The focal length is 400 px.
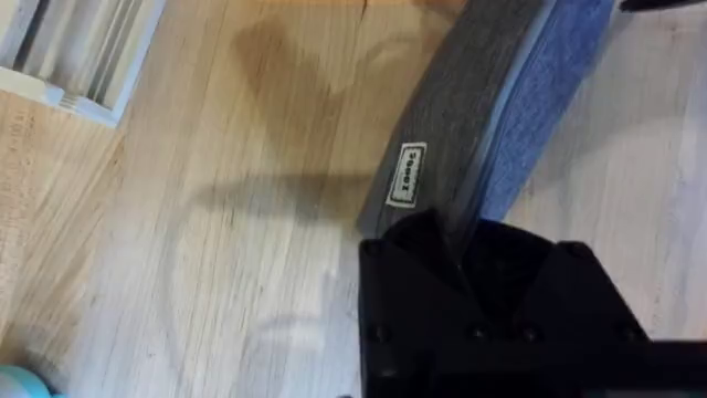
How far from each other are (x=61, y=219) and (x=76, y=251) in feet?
0.08

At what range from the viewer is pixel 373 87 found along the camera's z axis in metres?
0.27

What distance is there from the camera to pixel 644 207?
271 millimetres

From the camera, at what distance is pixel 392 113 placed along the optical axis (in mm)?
273

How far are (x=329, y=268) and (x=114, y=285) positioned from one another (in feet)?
0.47

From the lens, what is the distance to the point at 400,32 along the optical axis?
0.28 m

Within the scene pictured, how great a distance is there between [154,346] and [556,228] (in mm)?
277

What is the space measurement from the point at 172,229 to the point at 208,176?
0.138 feet

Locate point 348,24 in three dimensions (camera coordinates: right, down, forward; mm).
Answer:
(-1, -123, 277)

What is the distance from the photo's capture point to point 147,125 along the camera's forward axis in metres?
0.27

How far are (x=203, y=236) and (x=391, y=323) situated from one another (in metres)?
0.19

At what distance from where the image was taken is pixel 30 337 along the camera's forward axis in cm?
26.2

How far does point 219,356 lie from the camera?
262mm

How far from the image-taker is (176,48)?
27.5cm

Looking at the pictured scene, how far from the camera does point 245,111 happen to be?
0.27 m

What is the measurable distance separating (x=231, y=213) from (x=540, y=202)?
0.21m

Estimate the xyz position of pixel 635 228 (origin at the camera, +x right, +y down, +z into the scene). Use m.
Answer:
(0.192, 0.017, 0.270)

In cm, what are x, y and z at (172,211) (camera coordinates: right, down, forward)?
(-11.8, 0.6, 26.8)
